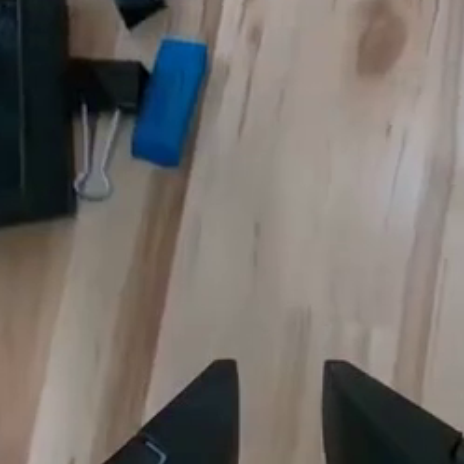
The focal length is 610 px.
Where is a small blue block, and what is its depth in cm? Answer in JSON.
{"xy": [179, 69], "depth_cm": 24.0}
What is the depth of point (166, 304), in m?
0.236
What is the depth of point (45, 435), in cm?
24.0
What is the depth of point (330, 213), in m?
0.227
